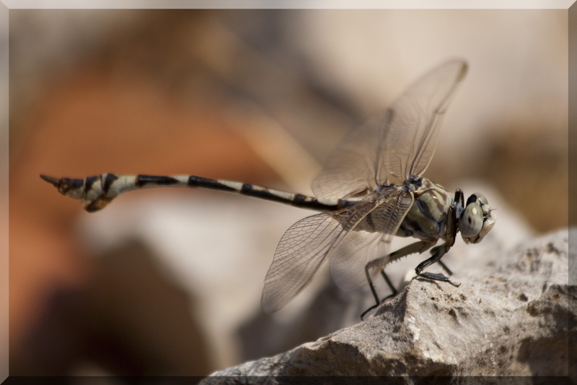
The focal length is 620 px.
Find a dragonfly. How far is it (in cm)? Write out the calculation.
Pixel: (350, 197)
Edges: (62, 193), (480, 193)
Size in pixels = 480 − 62 = 418 px
Real size ≈ 5.6 cm
Depth = focal length × real size / size in pixels = 620 × 5.6 / 418 = 8.3 cm
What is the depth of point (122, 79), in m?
0.13
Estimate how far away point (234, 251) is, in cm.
10.8
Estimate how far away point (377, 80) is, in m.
0.13
